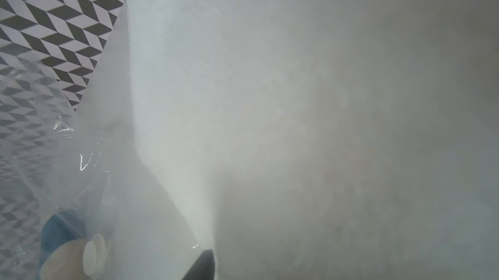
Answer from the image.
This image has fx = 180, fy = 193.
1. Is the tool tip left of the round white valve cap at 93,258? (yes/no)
No
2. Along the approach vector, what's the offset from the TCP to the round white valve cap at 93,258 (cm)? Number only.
9
